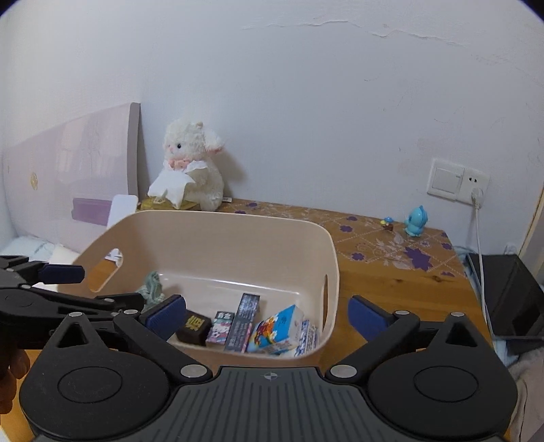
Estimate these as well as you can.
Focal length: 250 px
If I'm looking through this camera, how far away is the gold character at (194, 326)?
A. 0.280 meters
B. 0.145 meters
A.
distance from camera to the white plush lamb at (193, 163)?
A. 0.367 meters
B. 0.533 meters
B.
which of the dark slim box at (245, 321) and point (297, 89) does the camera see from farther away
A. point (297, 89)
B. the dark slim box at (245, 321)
A.
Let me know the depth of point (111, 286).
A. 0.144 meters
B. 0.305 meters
B.
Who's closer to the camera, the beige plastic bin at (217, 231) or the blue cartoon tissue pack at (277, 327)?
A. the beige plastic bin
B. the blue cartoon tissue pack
B.
